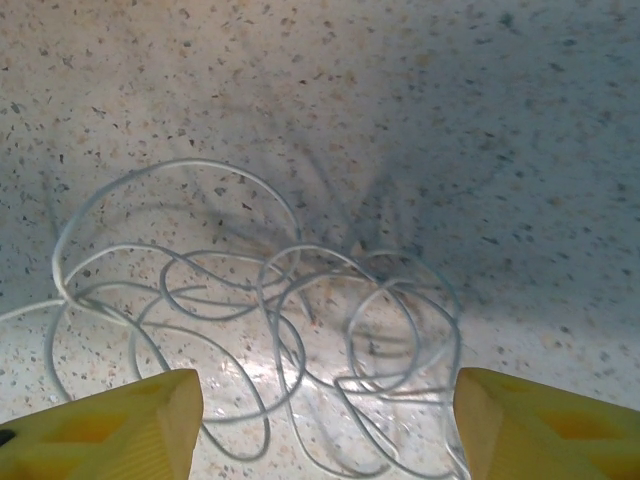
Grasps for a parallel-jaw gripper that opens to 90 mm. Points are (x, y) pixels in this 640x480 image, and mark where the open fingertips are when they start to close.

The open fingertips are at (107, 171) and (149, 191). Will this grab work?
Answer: No

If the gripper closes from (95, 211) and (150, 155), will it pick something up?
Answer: No

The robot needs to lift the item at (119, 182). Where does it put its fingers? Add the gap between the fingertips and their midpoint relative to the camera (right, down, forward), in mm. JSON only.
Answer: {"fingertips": [[111, 152], [135, 215]], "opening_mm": 26, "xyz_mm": [-77, -23, 152]}

